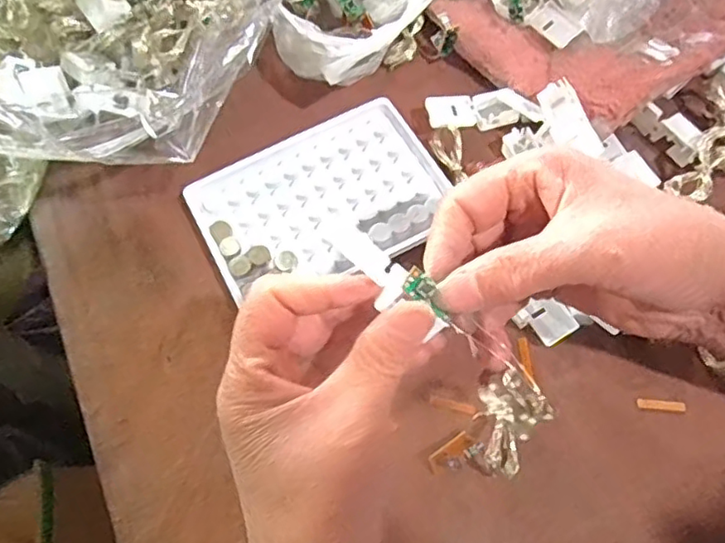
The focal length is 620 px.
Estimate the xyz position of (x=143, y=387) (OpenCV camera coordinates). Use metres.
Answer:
(-0.110, 0.058, 0.314)

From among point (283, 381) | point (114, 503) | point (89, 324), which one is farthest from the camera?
point (89, 324)

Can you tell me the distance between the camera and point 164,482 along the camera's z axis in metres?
0.296

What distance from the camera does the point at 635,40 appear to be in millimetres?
350

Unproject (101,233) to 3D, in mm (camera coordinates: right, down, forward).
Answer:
(-147, -21, 354)

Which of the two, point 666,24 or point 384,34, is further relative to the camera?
point 666,24

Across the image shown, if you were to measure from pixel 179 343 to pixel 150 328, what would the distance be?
19mm

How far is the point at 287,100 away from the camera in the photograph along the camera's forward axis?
0.390 m

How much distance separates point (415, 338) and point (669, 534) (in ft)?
0.516

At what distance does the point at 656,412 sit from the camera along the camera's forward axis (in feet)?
0.964

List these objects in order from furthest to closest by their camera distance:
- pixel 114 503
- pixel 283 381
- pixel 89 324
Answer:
pixel 89 324 > pixel 114 503 > pixel 283 381

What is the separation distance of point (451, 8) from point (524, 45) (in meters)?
0.053

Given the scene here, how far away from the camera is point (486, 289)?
8.63 inches

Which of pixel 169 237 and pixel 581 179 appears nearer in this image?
pixel 581 179

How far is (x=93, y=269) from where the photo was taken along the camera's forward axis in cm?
34.5

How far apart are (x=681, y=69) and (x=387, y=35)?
0.165 meters

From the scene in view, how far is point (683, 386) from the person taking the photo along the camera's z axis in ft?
0.975

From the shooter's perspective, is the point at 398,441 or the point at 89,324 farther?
the point at 89,324

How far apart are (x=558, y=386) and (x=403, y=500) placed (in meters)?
0.092

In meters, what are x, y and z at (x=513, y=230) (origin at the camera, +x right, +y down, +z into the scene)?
(0.062, -0.017, 0.255)

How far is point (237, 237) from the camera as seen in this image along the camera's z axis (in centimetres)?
33.7

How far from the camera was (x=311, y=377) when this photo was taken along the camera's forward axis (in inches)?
9.86

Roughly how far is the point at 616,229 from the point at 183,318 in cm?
21.9
